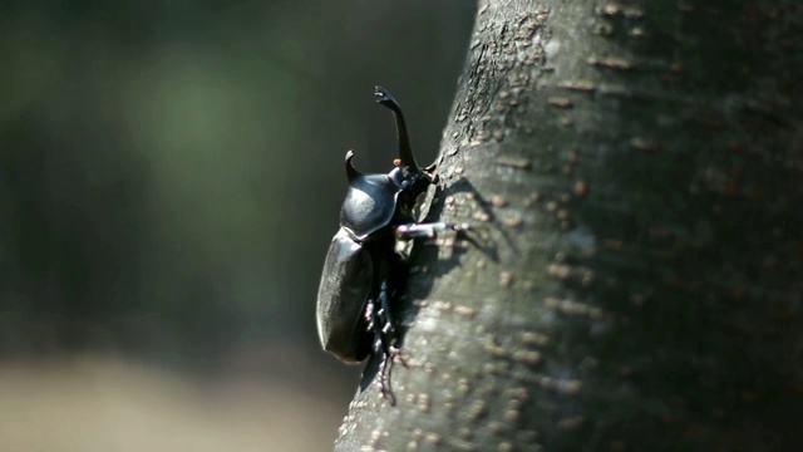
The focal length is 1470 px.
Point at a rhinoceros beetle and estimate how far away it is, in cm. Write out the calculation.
Location: (373, 255)
Endpoints: (348, 360), (398, 104)
Size in pixels = √((398 − 348)² + (360 − 104)²) = 261 px
True size ≈ 6.3 cm
Depth = focal length × true size ÷ size in pixels = 1470 × 6.3 ÷ 261 = 35.5 cm
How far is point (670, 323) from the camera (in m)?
0.293
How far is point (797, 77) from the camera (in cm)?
30.3
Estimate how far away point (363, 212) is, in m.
0.368
